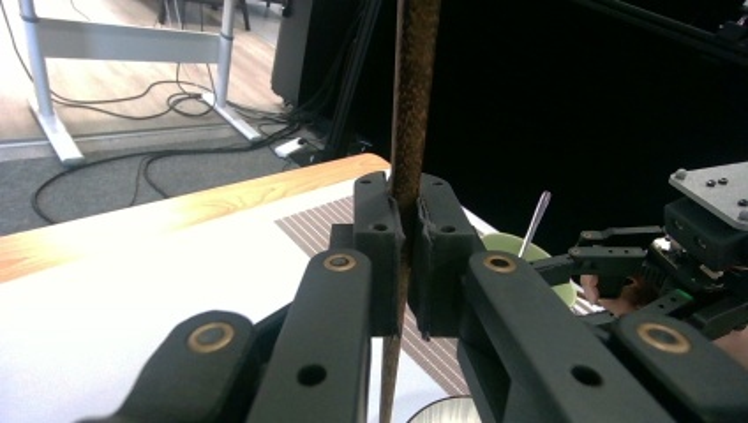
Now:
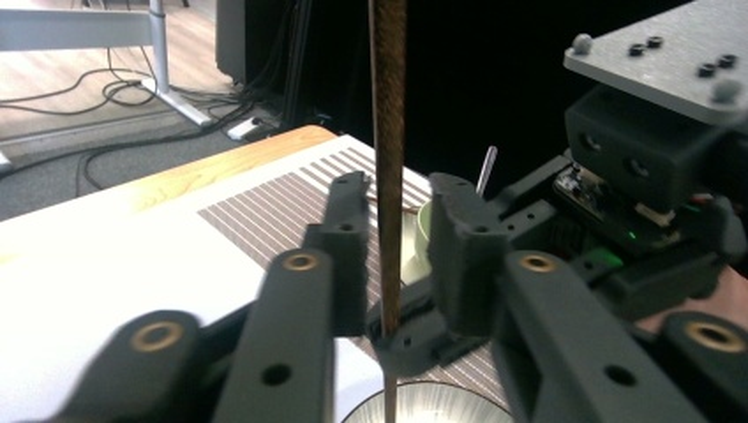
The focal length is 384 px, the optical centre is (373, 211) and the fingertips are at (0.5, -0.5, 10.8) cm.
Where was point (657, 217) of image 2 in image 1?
[711, 273]
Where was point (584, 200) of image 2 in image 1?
[669, 256]
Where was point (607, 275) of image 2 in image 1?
[690, 311]
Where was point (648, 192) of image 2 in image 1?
[705, 258]
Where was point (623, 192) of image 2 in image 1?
[692, 256]
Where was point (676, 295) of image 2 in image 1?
[726, 327]
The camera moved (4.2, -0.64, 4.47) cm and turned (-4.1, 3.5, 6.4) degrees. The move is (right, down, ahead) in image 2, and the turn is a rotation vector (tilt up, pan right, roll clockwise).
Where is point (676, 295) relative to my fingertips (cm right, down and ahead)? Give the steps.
Match in image 1: (726, 327)
Lens distortion: small
Corrected for the turn = (726, 327) rotated by (4.1, -3.5, -6.4) degrees = (689, 257)
Disparity in y = 257 - 295 = -38 px
Pixels from centre = 257 - 211 = 46 px
Depth = (focal length × move down - pixels from centre × move ahead) / disparity = (384 × (-0.64) - 46 × 4.47) / (-38) = (-245.76 - 205.62) / (-38) = -451.38 / (-38) = 11.9 cm
Right of the camera = (x - centre x) × depth / focal length = (676 - 373) × 11.9 / 384 = 9.4 cm
Down from the camera = (y - centre y) × depth / focal length = (295 - 211) × 11.9 / 384 = 2.6 cm
Offset = (right, down, depth) - fingertips = (9.4, 2.6, 11.9) - (0.5, -0.5, 10.8) = (8.9, 3.1, 1.1) cm
Between the fingers? no
